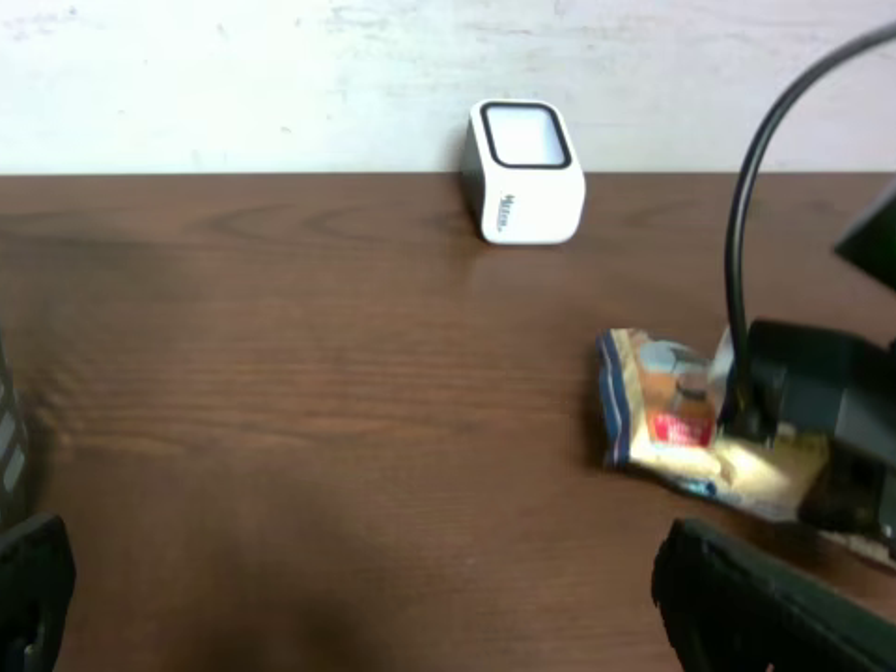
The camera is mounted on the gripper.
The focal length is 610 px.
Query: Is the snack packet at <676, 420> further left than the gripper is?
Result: No
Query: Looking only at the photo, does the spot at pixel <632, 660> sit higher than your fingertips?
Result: No.
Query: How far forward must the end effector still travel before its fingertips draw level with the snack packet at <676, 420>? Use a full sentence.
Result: Moving straight along its axis, the tool tip reaches the level of the snack packet at <676, 420> after 18.6 cm.
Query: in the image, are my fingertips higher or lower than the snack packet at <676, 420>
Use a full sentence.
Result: In the image, the fingertips appear lower than the snack packet at <676, 420>.
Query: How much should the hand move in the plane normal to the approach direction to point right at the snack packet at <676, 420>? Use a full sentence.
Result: Aligning the claw with the snack packet at <676, 420> in the end effector's frame takes 16.1 cm to the right and 10.1 cm down.
